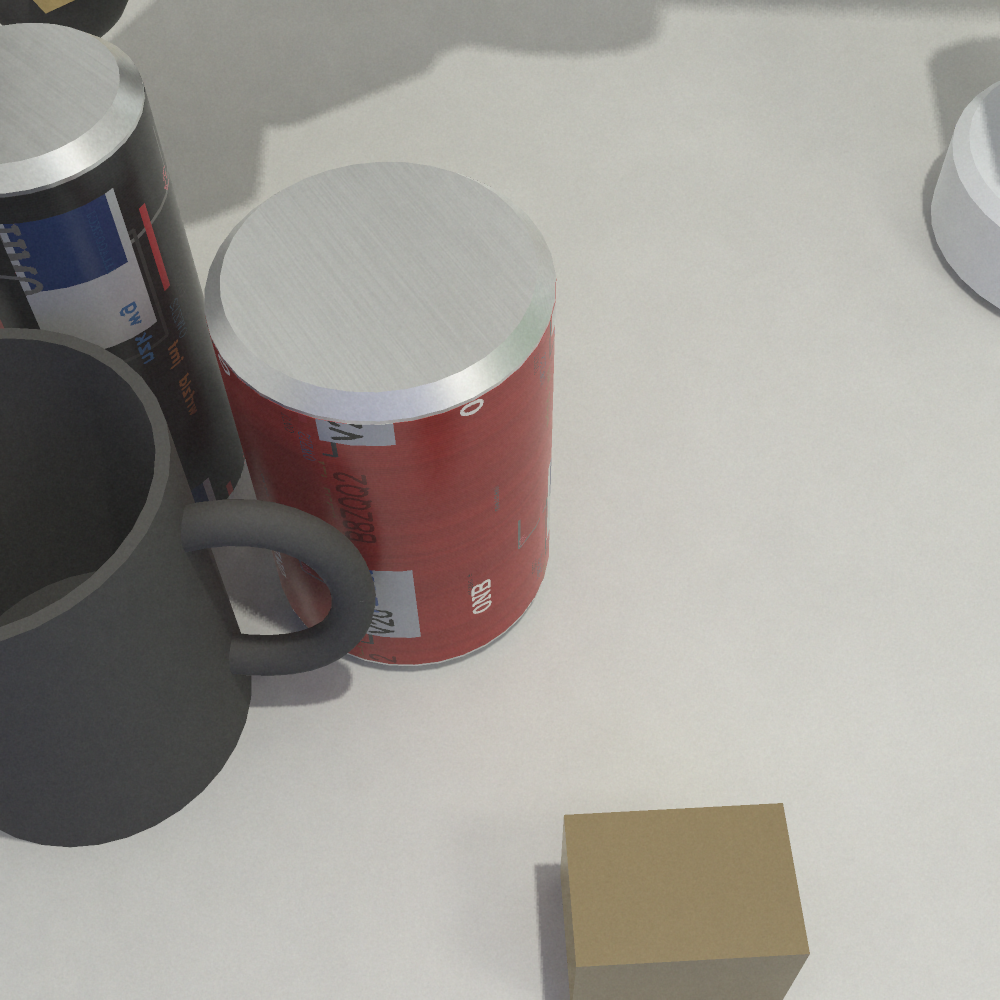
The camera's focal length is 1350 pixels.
In this picture, how far from the camera is the block at (x=681, y=904), in centimetres?
Answer: 27.9
Need to know the nearer one: pixel (x=554, y=496) or the can at (x=397, y=393).
Answer: can at (x=397, y=393)
Identify the one closer to the camera: pixel (x=195, y=792) or the mug at (x=148, y=623).
Answer: mug at (x=148, y=623)
